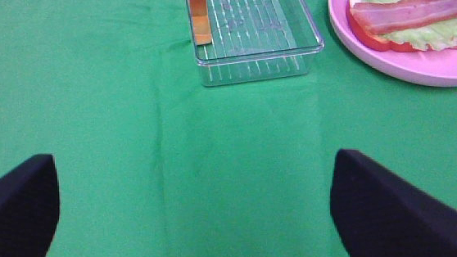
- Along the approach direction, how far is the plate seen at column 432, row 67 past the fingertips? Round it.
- Around 31 cm
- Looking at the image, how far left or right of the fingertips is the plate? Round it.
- 26 cm right
